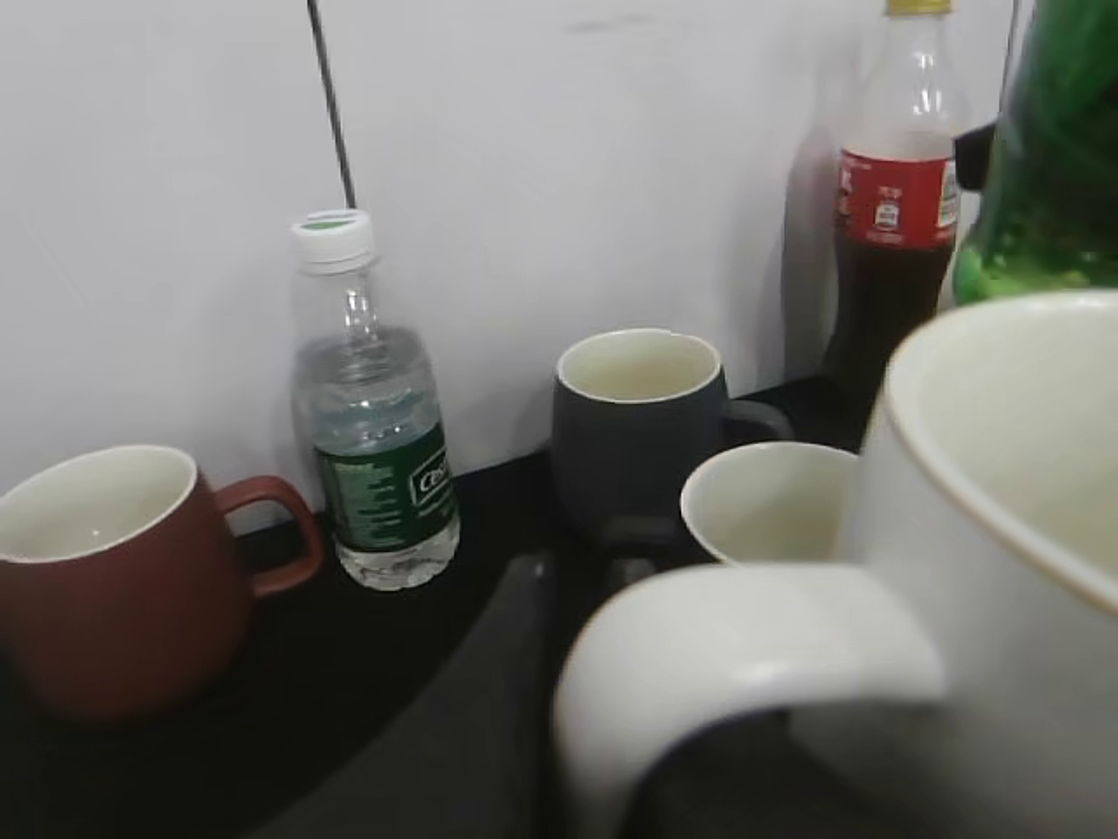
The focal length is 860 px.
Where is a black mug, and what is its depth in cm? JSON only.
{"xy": [638, 429], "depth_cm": 38.3}
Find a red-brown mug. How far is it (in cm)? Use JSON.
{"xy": [96, 577], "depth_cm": 30.8}
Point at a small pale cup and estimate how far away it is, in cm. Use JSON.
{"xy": [769, 497], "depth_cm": 33.3}
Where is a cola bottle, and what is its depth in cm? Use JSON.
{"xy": [890, 210], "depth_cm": 44.6}
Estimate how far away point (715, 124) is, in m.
0.458
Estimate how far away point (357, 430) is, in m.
0.362
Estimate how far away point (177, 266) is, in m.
0.383
